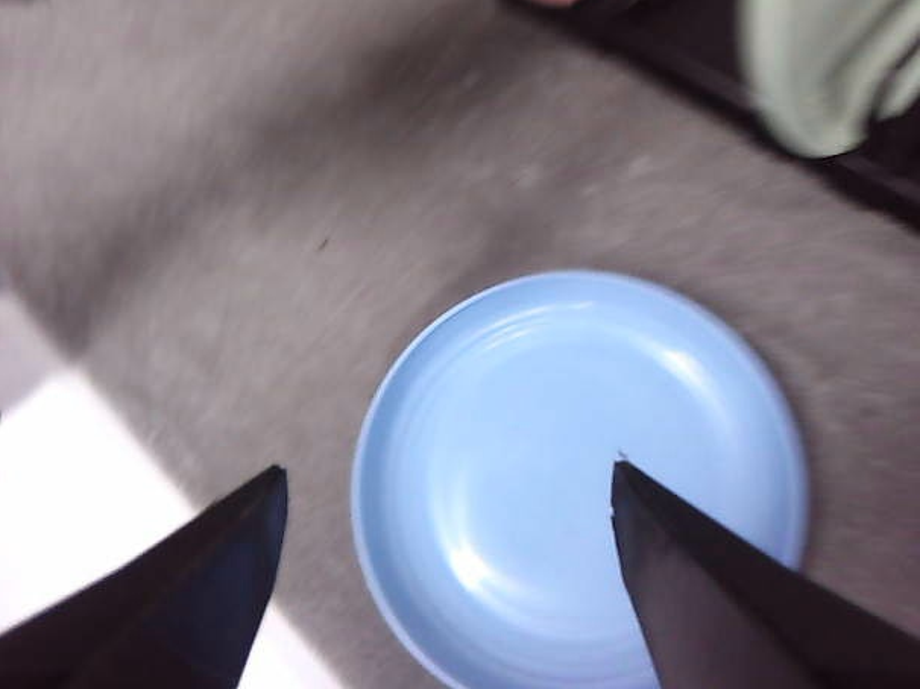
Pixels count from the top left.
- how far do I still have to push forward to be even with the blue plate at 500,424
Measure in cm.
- 19.6 centimetres
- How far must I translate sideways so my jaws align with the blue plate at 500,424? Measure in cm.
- right 2.6 centimetres
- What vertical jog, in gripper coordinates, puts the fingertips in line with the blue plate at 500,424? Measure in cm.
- down 9.9 centimetres
